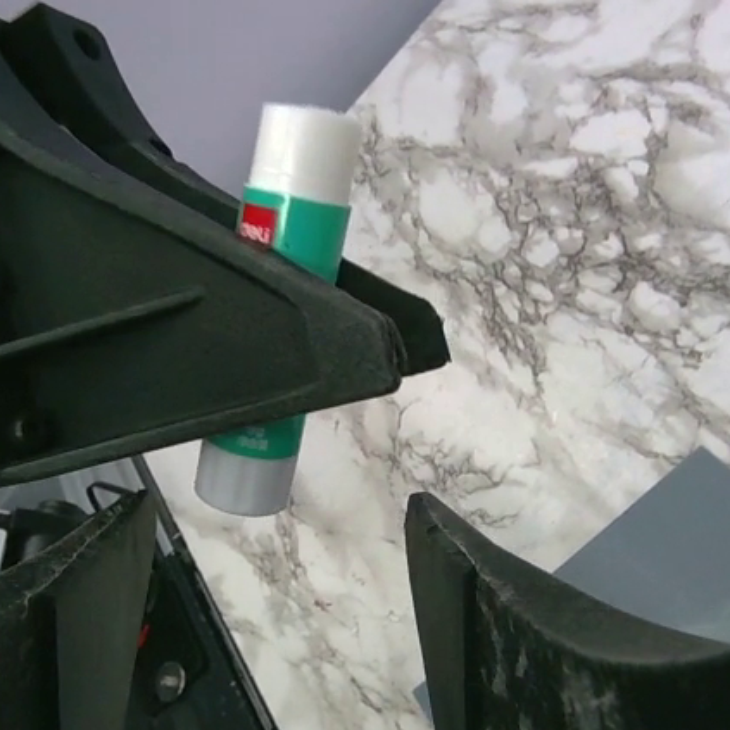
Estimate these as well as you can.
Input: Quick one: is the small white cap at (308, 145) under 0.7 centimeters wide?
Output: Nope
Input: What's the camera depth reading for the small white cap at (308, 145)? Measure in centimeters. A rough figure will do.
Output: 11 centimeters
